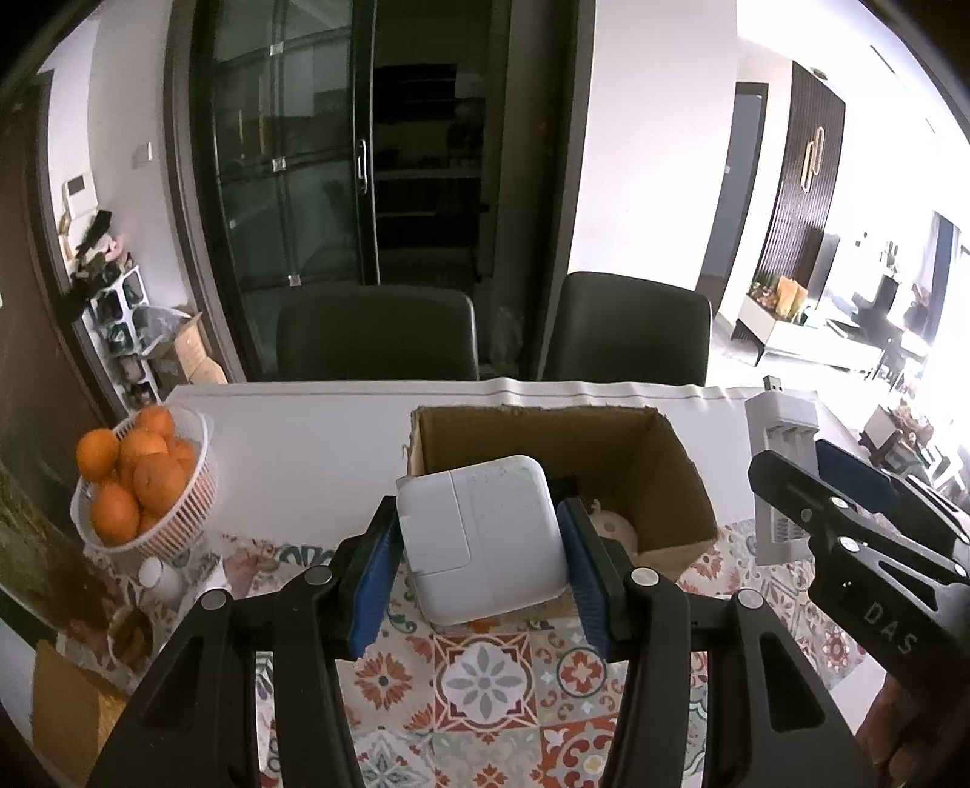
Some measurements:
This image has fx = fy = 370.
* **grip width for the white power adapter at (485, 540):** 4.2 cm
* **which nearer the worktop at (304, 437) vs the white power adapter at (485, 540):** The white power adapter
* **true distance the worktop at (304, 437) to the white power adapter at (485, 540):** 47.0 cm
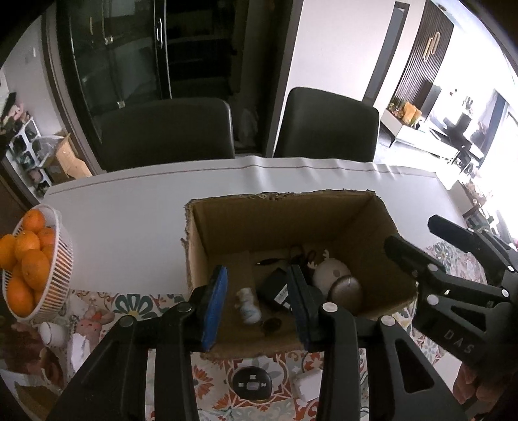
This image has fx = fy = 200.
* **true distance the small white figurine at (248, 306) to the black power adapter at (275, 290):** 4.4 cm
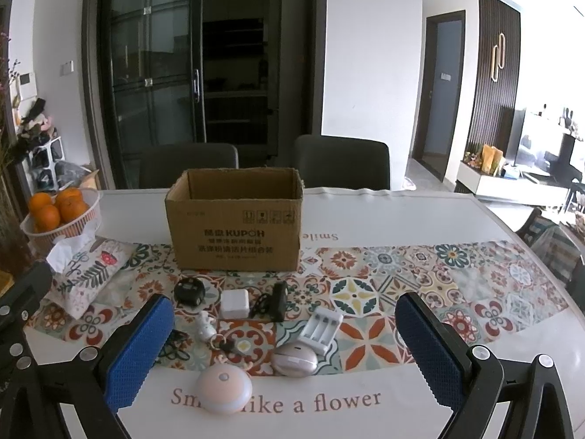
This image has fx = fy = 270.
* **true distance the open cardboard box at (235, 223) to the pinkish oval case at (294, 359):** 23.1 cm
